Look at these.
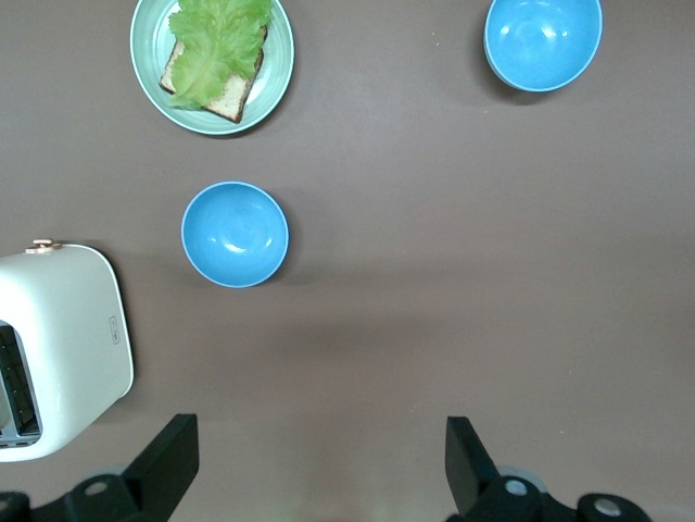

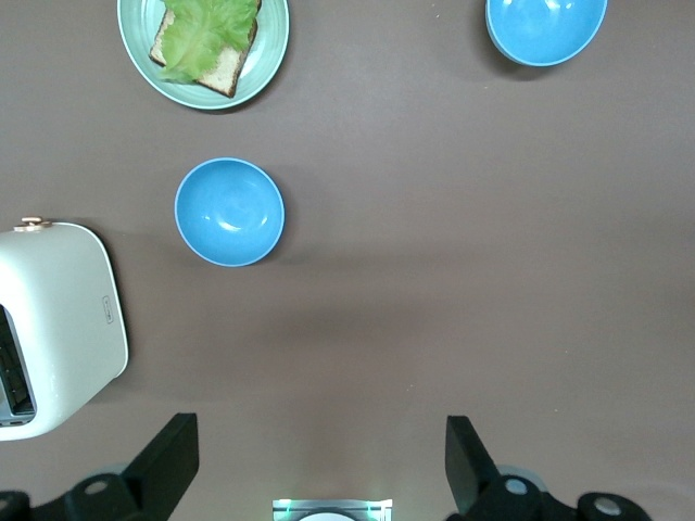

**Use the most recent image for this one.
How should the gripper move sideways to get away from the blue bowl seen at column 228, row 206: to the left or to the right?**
Right.

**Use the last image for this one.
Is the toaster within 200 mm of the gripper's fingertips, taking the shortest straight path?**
No.

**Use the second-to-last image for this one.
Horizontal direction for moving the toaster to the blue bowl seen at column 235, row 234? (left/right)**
Right.

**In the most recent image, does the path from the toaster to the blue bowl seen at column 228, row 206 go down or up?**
Up.

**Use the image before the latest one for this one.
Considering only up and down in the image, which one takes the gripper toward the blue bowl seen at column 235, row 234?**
Up.

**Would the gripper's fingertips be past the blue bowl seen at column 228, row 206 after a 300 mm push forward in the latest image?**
No.

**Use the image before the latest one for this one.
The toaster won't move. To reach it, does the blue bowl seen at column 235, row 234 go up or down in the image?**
Down.

